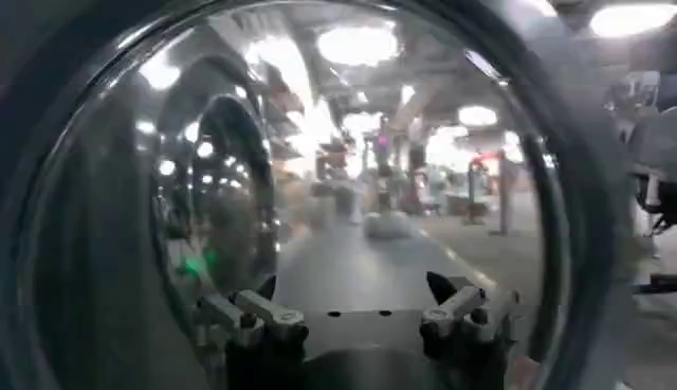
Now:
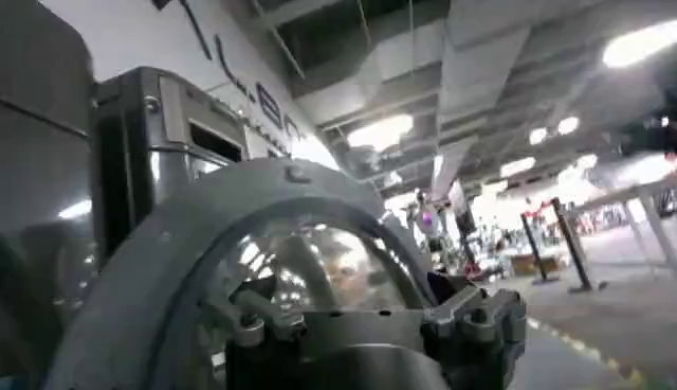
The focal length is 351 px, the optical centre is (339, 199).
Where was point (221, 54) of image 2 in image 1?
out of view
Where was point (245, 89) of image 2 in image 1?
out of view
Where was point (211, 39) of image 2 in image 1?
out of view
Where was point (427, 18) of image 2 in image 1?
out of view
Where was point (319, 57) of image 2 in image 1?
out of view
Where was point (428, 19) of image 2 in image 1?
out of view
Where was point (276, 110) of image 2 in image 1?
out of view
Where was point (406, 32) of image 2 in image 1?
out of view
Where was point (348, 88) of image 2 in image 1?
out of view
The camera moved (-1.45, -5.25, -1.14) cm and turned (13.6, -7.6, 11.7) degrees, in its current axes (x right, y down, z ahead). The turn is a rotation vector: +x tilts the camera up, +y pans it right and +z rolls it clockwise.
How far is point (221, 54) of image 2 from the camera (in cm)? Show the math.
Same point in image 1: out of view, so can't triangulate
Depth by eye: about 303.4 cm
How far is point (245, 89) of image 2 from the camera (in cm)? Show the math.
Same point in image 1: out of view, so can't triangulate
Depth by eye: about 337.9 cm
